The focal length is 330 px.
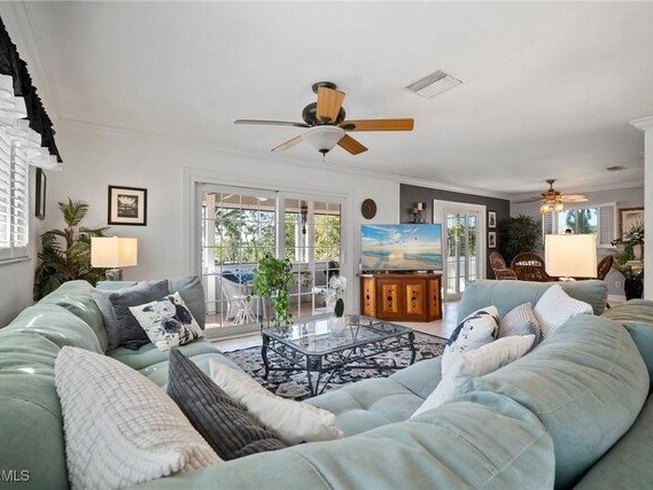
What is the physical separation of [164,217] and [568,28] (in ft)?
12.6

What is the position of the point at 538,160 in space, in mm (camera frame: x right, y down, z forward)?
(3023, -1211, 4851)

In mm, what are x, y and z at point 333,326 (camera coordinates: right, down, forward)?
(53, 693, 2832)

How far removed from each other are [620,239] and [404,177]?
423 cm

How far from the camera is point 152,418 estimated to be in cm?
56

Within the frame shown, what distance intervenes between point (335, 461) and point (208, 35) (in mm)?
2278

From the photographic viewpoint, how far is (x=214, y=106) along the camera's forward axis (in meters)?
2.95

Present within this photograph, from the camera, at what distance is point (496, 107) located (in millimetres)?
3036

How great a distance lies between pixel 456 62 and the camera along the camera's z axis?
7.51 ft

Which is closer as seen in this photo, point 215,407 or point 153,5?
point 215,407

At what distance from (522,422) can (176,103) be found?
326 cm

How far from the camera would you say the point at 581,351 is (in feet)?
2.67

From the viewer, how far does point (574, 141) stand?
4054 mm

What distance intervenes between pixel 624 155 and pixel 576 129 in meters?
1.73

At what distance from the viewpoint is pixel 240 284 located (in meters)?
4.36

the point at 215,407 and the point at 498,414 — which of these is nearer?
the point at 498,414

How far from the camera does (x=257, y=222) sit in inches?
178

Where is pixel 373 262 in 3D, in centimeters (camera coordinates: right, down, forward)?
(75, 28, 539)

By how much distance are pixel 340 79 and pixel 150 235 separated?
2.64 metres

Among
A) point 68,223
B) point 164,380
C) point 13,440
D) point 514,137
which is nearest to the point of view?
point 13,440

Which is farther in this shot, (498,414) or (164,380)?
(164,380)

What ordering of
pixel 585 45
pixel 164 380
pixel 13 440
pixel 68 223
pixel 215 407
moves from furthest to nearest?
pixel 68 223
pixel 585 45
pixel 164 380
pixel 215 407
pixel 13 440

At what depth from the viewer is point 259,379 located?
283 cm
